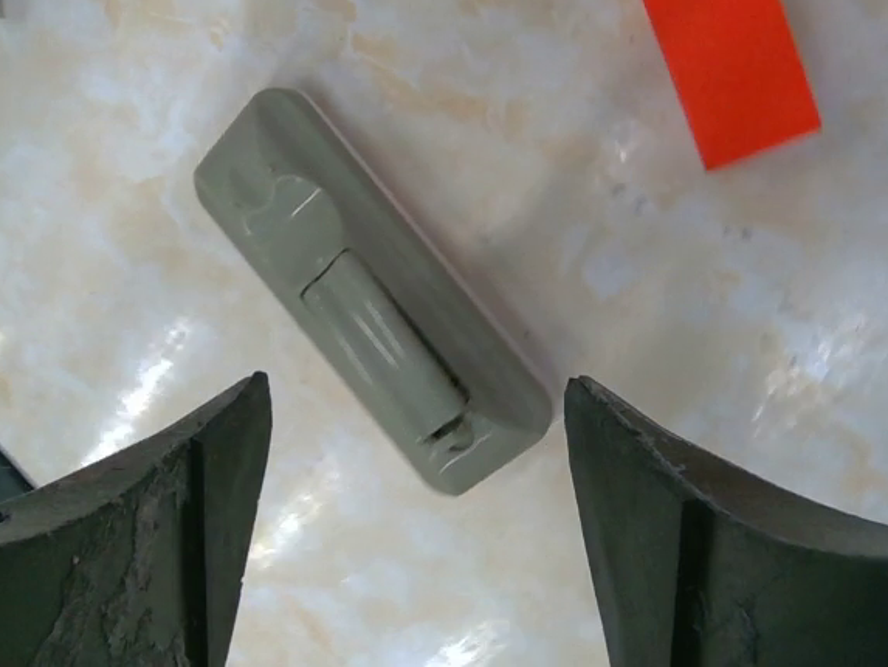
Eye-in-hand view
If this image were projected onto a thin screen and watched from in front of the screen, would the red-orange block seen at (726,39) appear to the left or right of the remote control seen at (374,329)?
=> right
After applying np.flipud to the image, which would appear higher, the remote control seen at (374,329) or the red-orange block seen at (726,39)?
=> the remote control
Placing a thin print of this photo face up on a lightbox and looking down, which side would the red-orange block seen at (726,39) appear on: right or left?
=> right
Suppose the wrist-camera picture is spun 180 degrees. Of the red-orange block seen at (726,39) or the remote control seen at (374,329), which ends up closer to the image's bottom?
=> the red-orange block
